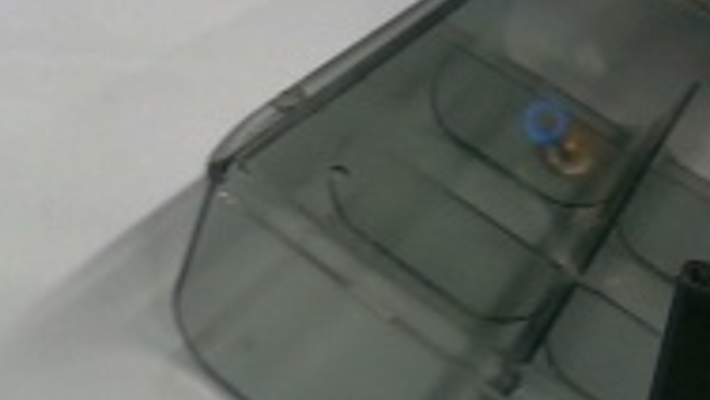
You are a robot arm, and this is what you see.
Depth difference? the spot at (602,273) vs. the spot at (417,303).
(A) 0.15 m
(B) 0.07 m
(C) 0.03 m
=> (C) 0.03 m
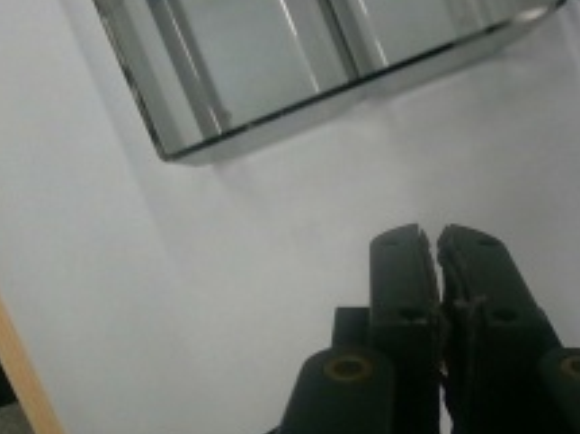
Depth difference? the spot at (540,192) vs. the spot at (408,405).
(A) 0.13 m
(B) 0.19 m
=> (A) 0.13 m
